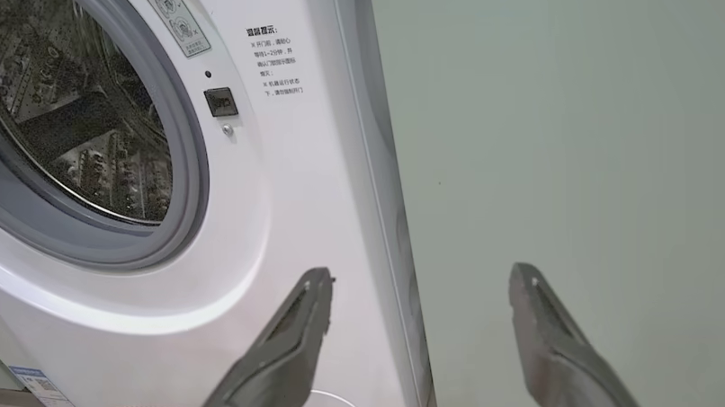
The spot at pixel (490, 252) and the spot at pixel (562, 66) differ in depth, and the closer of them is the spot at pixel (562, 66).
A string stretched from the spot at pixel (429, 138) to the spot at pixel (562, 66) would measure 10.5 centimeters.
Between the spot at pixel (116, 70) and the spot at pixel (183, 192), the lens is nearest to the spot at pixel (183, 192).
By my estimate, the spot at pixel (507, 118) is 30.6 centimeters from the camera.
The spot at pixel (183, 192) lies at a distance from the spot at pixel (528, 146) of about 31.2 centimeters.
Along the camera's viewing axis, the spot at pixel (528, 146) is 31.3 centimeters out.
The spot at pixel (429, 138) appears at a camera distance of 33.0 centimeters.
